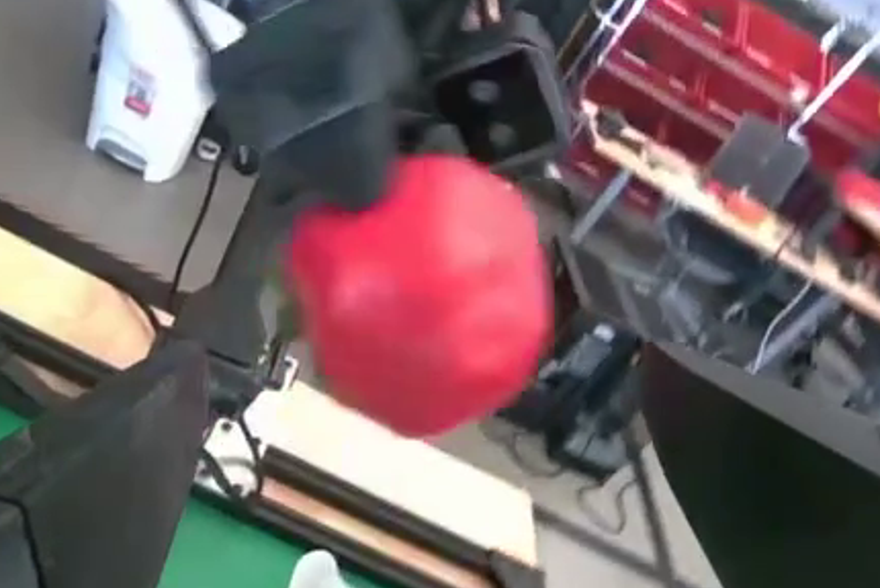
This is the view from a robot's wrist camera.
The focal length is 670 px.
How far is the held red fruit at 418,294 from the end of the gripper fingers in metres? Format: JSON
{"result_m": 0.022}

